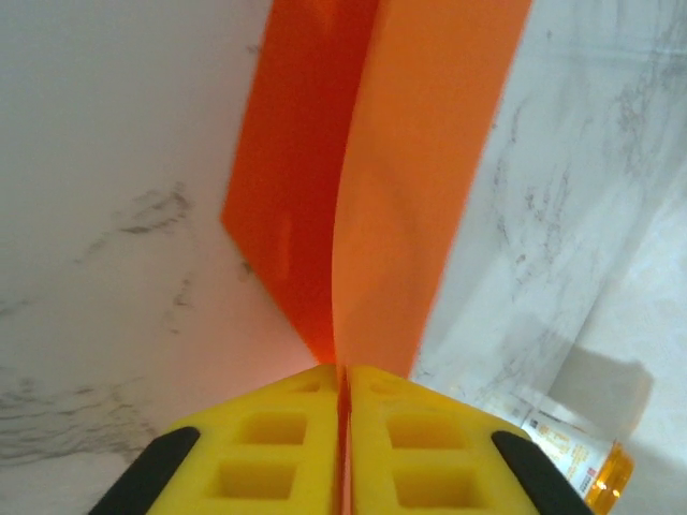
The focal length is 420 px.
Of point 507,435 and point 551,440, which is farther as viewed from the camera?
point 551,440

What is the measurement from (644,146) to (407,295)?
1.332 feet

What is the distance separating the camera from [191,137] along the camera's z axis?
3.04 inches

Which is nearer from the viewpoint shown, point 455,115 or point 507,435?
point 507,435

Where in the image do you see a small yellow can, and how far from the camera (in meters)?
(580,451), 0.487 meters

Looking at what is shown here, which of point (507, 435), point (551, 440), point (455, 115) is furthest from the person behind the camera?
point (551, 440)

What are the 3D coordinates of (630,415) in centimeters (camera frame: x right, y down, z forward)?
(39.4, 21.9, 56.8)

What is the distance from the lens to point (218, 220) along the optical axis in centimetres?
8.8

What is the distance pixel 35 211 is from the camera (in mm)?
64

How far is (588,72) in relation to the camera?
216mm

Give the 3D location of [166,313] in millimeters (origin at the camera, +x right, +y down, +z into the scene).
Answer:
(-37, 12, 88)

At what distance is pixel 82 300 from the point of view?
0.074 meters

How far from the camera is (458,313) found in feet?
0.694

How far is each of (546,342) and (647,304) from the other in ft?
0.856

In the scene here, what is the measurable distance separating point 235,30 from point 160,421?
8.6 cm

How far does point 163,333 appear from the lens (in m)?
0.089

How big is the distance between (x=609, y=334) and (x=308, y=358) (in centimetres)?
61.8

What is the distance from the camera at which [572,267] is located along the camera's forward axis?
14.91 inches
